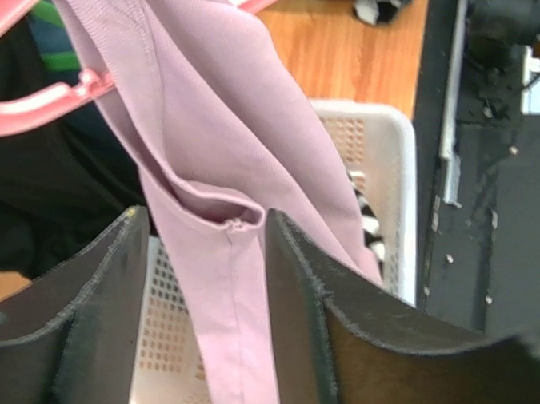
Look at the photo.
Right or left: which way to slide the gripper toward the fabric located at (15, 196)?
Left.
Estimate how much forward motion is left before the fingertips draw even with the fabric located at (15, 196). A rough figure will do.
9 inches.
